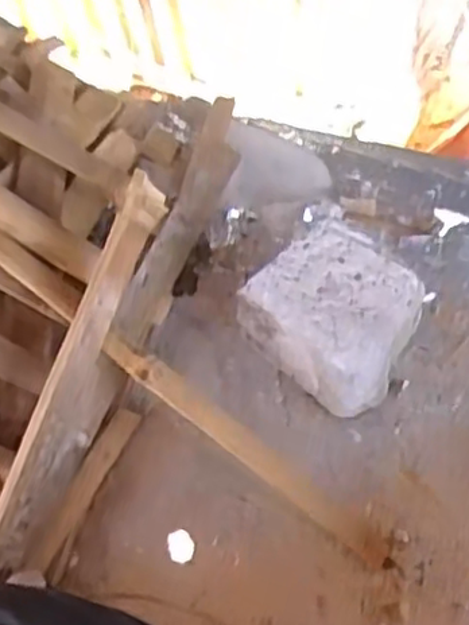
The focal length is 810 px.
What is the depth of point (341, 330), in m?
0.63
